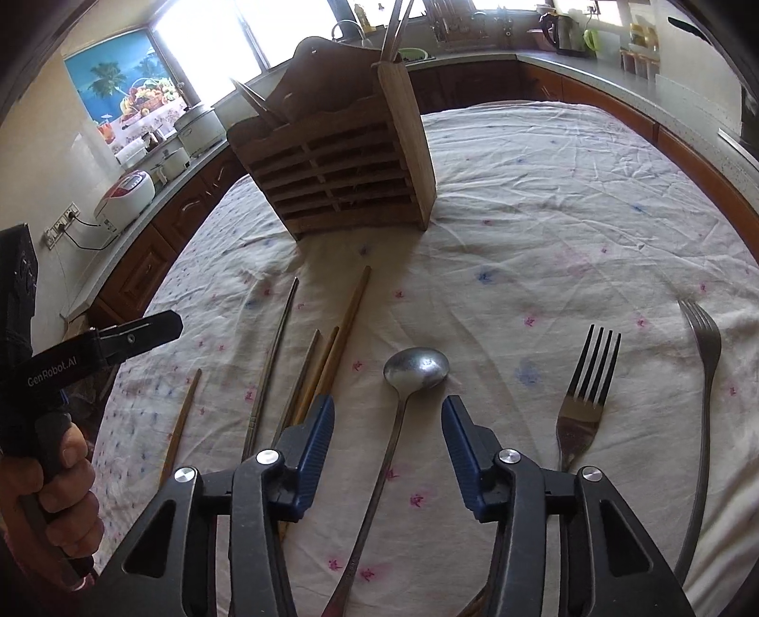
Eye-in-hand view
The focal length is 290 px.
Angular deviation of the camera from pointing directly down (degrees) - 42 degrees
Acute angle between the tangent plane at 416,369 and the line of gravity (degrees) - 88 degrees
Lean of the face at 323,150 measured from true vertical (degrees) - 1 degree
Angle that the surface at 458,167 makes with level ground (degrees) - 0 degrees
